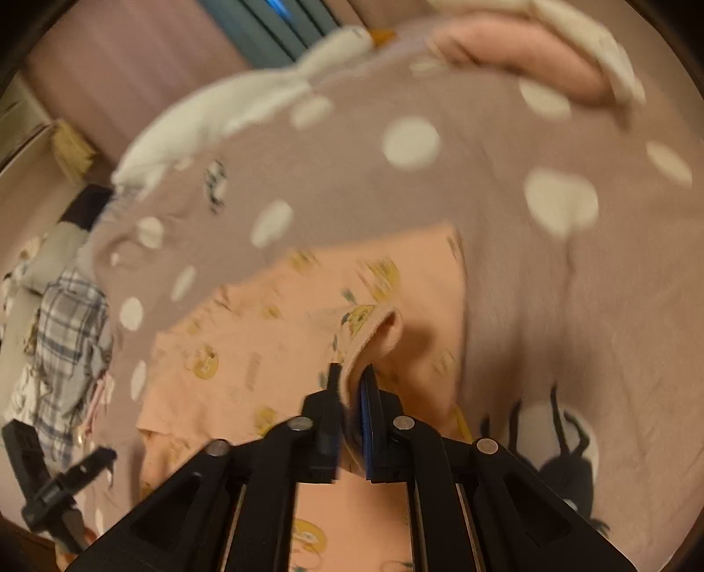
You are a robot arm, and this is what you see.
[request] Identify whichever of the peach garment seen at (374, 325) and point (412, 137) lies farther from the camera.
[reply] Point (412, 137).
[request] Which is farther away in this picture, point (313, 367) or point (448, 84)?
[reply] Point (448, 84).
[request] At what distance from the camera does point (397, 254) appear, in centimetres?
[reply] 19.8 cm.
